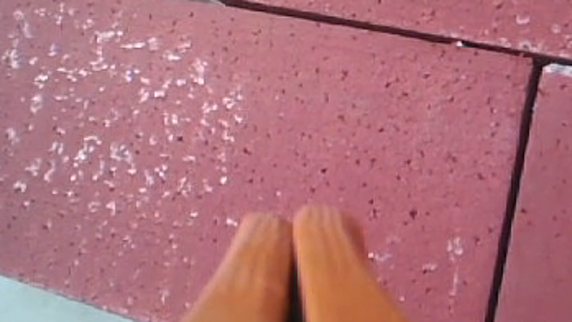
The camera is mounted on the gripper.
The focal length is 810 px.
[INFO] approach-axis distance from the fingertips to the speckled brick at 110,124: 7.3 inches.
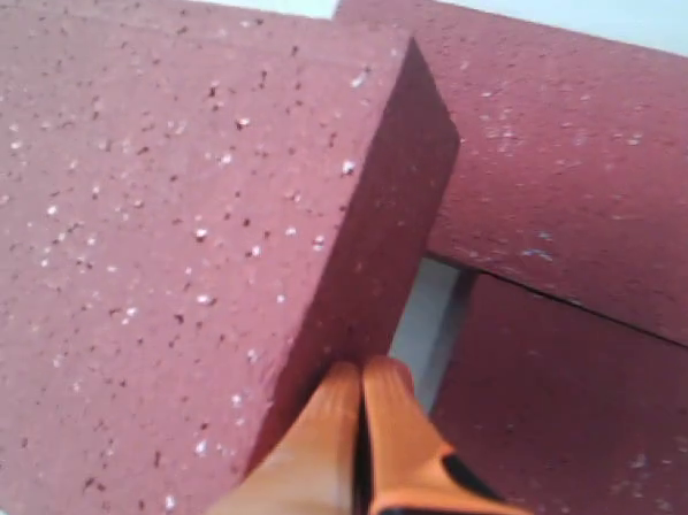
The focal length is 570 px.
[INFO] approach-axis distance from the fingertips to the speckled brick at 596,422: 3.5 inches.
